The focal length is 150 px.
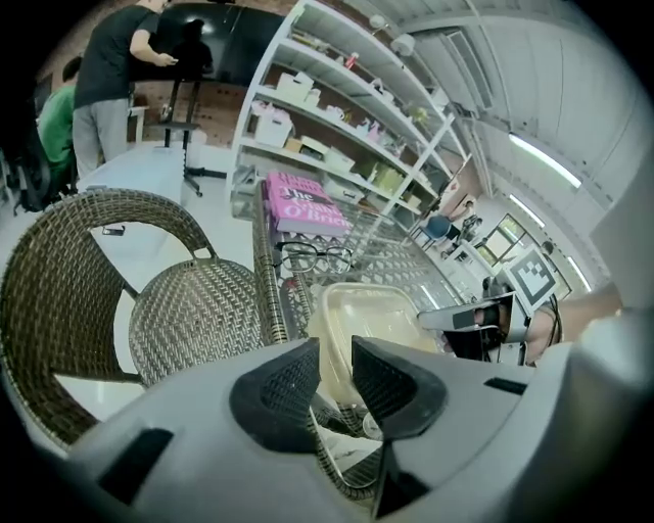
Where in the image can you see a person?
(111,70)

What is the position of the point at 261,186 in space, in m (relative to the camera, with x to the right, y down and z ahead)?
(-0.176, -0.187, 0.342)

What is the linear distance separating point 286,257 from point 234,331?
0.281 metres

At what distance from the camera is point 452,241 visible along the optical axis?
355.0 centimetres

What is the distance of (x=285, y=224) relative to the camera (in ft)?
0.834

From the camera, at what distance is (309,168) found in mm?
1817

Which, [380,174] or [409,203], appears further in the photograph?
[409,203]

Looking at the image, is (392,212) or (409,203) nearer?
(409,203)

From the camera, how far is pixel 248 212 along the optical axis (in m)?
1.172

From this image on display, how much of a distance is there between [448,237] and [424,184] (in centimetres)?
230.6

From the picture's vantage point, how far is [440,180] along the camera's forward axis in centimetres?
214.6

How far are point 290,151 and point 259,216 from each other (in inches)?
48.17

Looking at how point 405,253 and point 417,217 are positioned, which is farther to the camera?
point 417,217

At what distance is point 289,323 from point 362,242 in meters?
0.293

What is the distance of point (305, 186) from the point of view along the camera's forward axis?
379 millimetres

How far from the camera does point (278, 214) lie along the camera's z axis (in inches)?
9.73

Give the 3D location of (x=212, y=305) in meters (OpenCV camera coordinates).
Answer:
(-0.321, 0.119, 0.344)

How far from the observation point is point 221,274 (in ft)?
1.337
